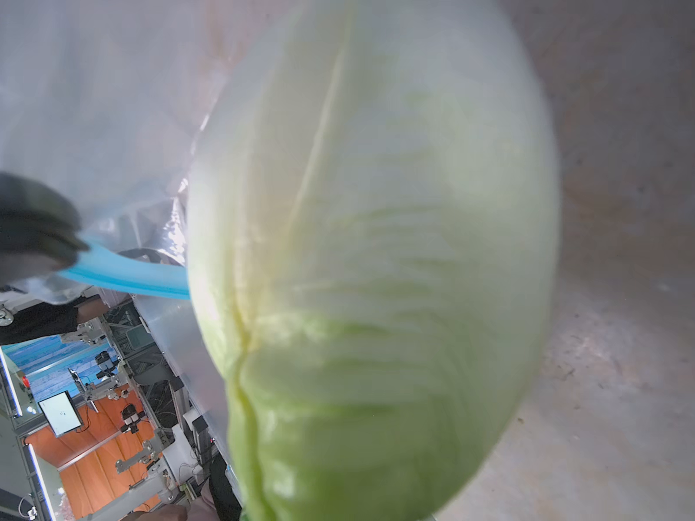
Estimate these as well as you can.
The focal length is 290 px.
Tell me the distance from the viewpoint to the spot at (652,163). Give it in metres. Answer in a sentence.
Looking through the camera, the spot at (652,163) is about 0.08 m away.
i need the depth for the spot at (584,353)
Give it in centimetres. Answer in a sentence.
The distance between the lens and the spot at (584,353) is 10 cm.
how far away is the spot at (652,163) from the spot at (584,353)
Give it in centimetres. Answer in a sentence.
The distance from the spot at (584,353) to the spot at (652,163) is 6 cm.
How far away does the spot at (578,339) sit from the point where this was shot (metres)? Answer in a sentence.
The camera is separated from the spot at (578,339) by 0.10 m.
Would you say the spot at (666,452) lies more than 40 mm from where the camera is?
yes
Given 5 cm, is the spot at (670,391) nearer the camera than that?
no
